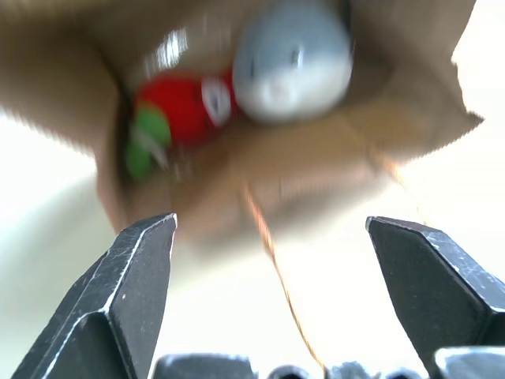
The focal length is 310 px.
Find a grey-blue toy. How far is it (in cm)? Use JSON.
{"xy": [293, 55], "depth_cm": 16.9}
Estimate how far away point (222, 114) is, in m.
0.205
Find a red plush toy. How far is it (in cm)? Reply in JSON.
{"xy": [169, 116], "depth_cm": 19.6}
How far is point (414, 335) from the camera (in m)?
0.079
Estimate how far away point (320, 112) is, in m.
0.184
